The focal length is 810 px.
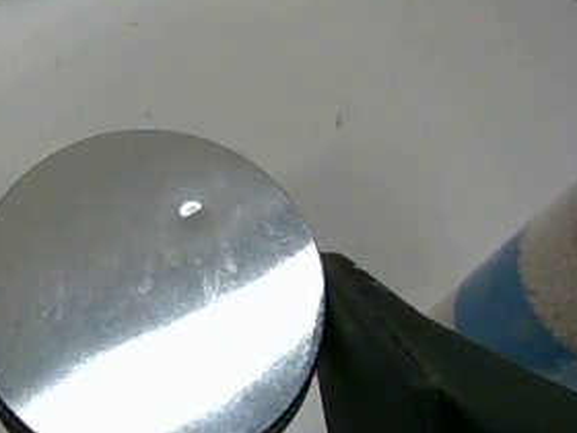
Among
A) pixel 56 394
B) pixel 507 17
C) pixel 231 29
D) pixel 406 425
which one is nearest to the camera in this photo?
pixel 406 425

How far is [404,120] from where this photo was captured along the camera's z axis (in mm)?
422

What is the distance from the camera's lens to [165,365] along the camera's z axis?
0.396 ft

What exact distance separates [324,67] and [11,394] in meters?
0.333

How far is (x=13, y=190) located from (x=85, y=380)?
3.5cm

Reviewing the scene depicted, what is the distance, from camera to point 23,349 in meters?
0.118

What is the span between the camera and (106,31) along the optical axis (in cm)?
40.0

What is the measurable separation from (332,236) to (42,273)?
0.860 ft

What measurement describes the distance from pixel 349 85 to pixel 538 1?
0.472ft

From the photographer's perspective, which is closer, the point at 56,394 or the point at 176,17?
the point at 56,394

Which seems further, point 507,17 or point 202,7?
point 507,17

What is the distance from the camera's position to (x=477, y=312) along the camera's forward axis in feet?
1.018

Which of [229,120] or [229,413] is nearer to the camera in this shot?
[229,413]

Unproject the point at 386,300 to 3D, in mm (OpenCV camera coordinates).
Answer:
(14, 12, 119)

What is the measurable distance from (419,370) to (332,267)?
0.151 ft

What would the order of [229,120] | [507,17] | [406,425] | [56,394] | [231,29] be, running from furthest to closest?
[507,17], [231,29], [229,120], [56,394], [406,425]

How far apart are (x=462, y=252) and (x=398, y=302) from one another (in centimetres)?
28.6

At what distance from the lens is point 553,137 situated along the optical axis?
0.442 m

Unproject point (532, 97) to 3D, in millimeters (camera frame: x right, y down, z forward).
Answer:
(130, -64, 451)

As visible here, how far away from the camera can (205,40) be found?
0.414 meters

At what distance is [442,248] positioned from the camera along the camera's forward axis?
1.284 feet

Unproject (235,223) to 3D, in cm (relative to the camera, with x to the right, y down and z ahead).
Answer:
(-0.9, 0.1, 13.4)

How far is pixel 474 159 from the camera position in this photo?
0.422 m
